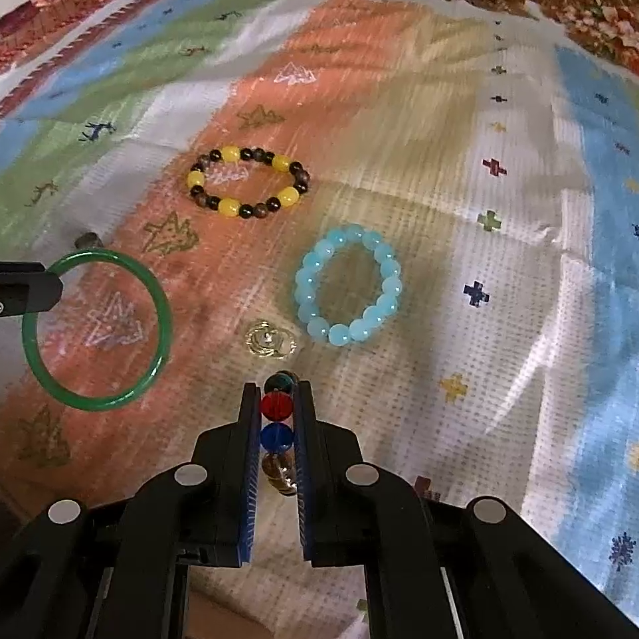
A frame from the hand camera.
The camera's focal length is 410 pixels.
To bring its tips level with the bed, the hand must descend 0.066 m.
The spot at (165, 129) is 0.000 m above the bed.
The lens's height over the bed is 0.197 m.
